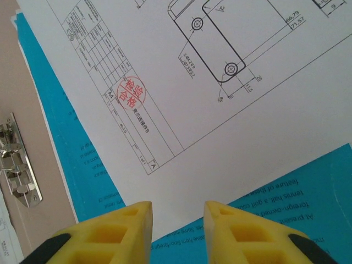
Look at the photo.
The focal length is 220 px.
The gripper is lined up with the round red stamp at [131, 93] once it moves 3.4 cm to the left and 2.8 cm up.
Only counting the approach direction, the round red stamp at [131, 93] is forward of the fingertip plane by 8.4 cm.
